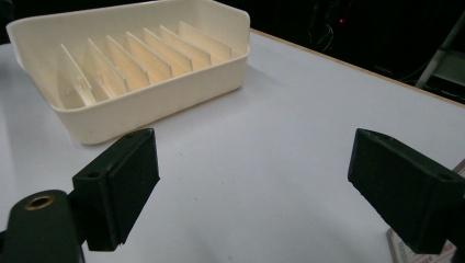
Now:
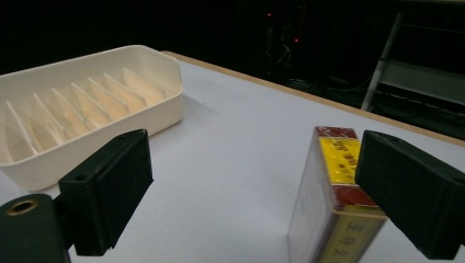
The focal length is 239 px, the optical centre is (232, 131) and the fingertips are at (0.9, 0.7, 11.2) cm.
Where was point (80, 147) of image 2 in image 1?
[137, 102]
